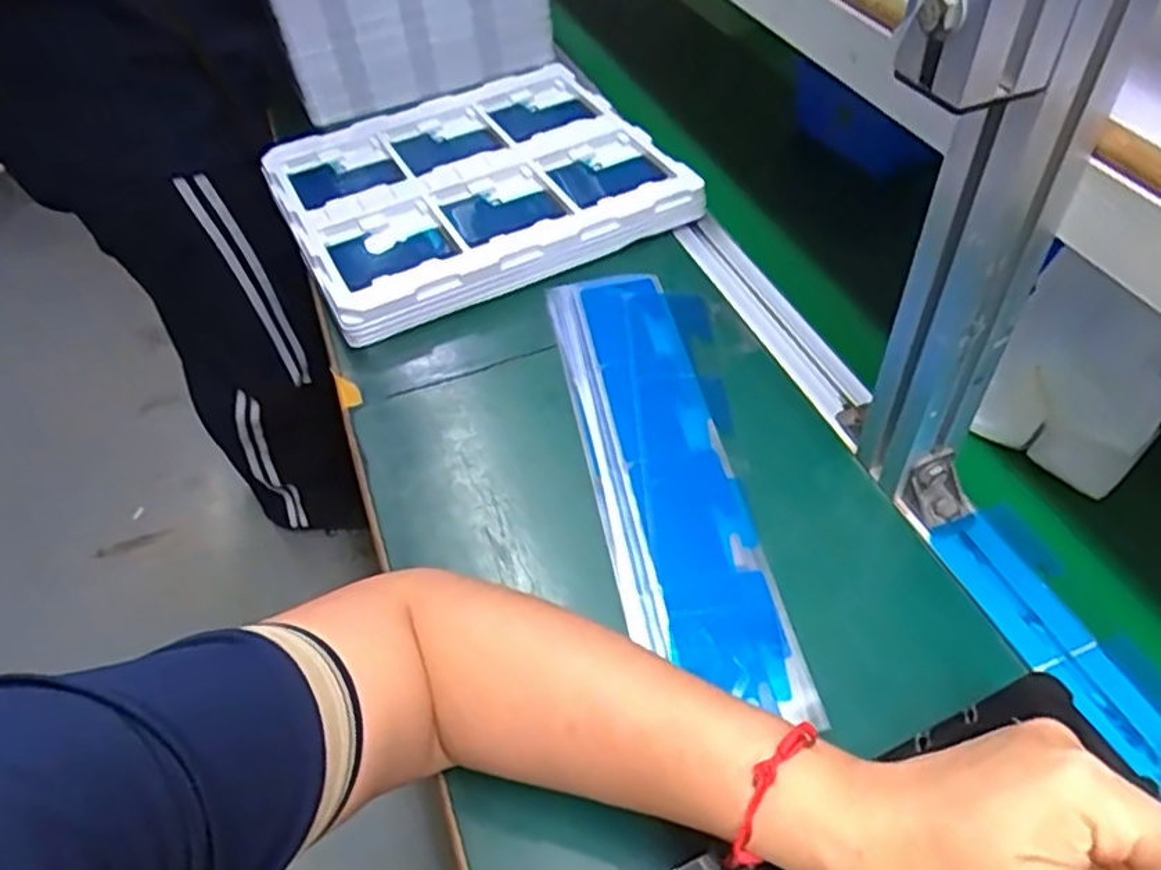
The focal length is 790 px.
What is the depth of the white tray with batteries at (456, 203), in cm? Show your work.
Edge pixels: (327, 307), (691, 170)
Physical size ≈ 35.3 cm
Size in pixels = sqrt((691 - 327)^2 + (307 - 170)^2) = 389 px
Distance from the camera = focal length * physical size / size in pixels = 790 * 35.3 / 389 = 71.7 cm
